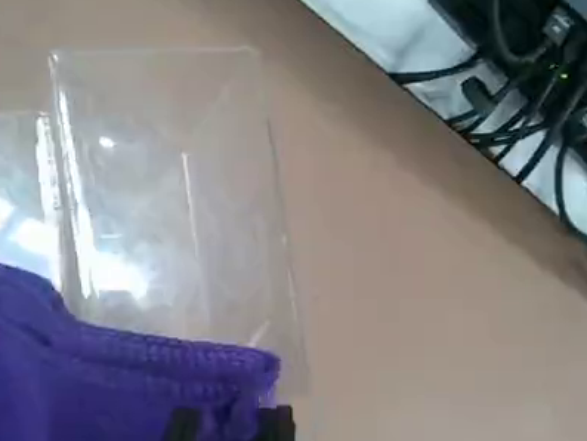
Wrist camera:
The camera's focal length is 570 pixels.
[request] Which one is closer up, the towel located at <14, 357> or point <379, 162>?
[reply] the towel located at <14, 357>
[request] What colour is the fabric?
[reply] Purple
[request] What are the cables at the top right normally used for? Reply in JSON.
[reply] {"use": "carrying power or data between devices"}
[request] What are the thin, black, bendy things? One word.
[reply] Cables
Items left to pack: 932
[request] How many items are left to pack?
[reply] There are 932 items left to pack.
